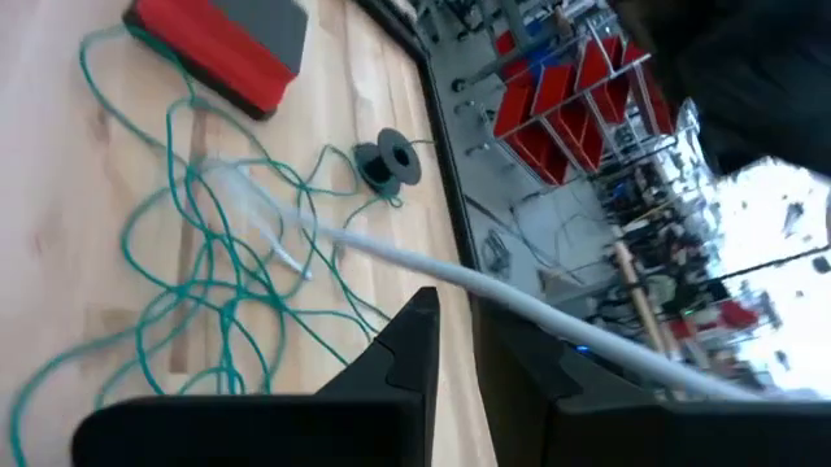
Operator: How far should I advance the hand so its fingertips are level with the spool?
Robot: 33 centimetres.
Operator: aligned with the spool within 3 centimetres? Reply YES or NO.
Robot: NO.
